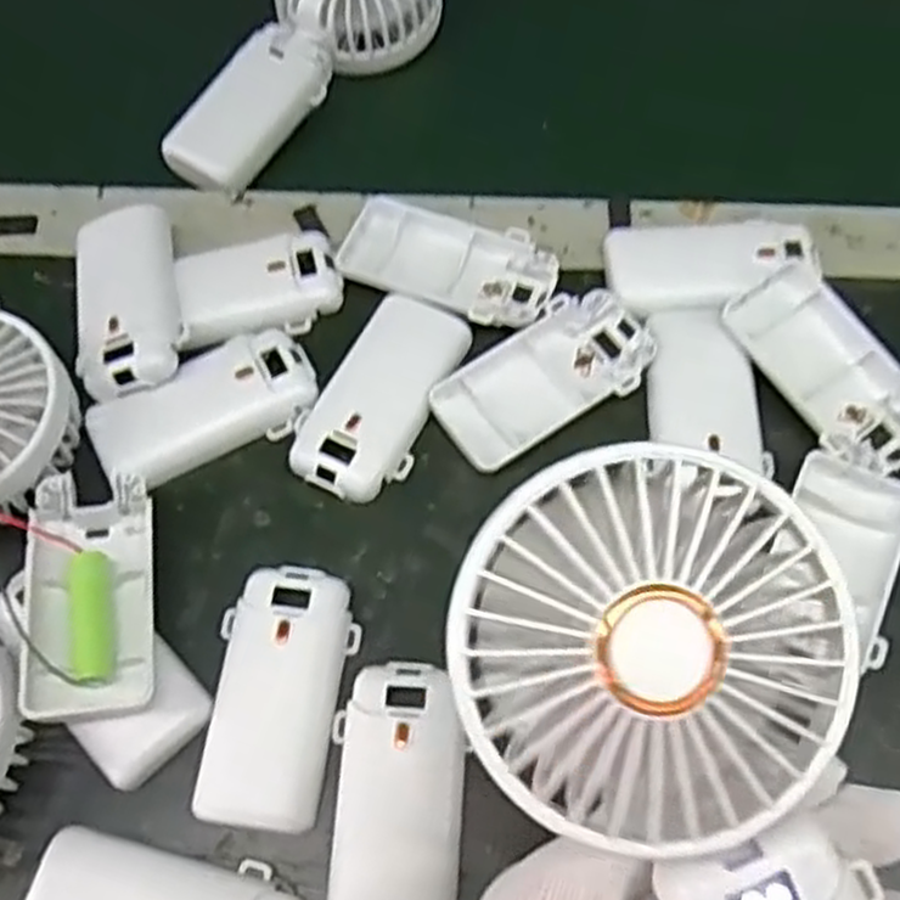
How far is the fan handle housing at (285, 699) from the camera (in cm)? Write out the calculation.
Opposite edges: (303, 567), (258, 830)
Real span ~ 9.8 cm
Apparent span = sqrt((303 - 258)**2 + (830 - 567)**2) = 267 px
Focal length ~ 960 px
Distance from the camera = focal length * real span / apparent span = 960 * 9.8 / 267 = 35.2 cm
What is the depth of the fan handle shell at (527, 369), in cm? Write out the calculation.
Opposite edges: (456, 445), (632, 315)
Real span ~ 9.3 cm
Apparent span = sqrt((632 - 456)**2 + (445 - 315)**2) = 219 px
Distance from the camera = focal length * real span / apparent span = 960 * 9.3 / 219 = 40.8 cm
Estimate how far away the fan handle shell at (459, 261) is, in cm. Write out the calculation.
Opposite edges: (351, 227), (552, 294)
Real span ~ 9.5 cm
Apparent span = sqrt((552 - 351)**2 + (294 - 227)**2) = 212 px
Distance from the camera = focal length * real span / apparent span = 960 * 9.5 / 212 = 43.0 cm
